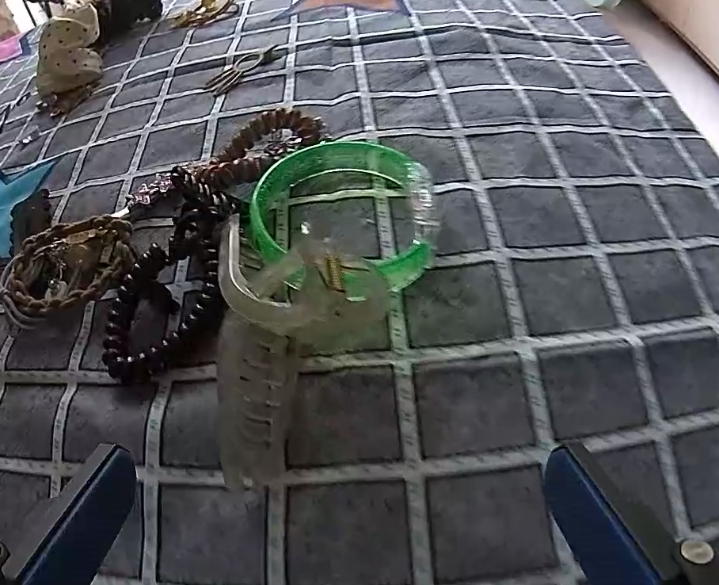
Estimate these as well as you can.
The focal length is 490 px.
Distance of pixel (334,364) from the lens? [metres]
Approximately 0.164 metres.
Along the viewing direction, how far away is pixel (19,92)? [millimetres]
Approximately 342 millimetres.
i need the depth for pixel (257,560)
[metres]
Approximately 0.128 metres.
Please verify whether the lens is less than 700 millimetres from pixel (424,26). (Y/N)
Y.
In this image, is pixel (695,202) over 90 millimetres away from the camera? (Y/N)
Y.
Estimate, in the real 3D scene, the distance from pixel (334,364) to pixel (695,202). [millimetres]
Approximately 191 millimetres.
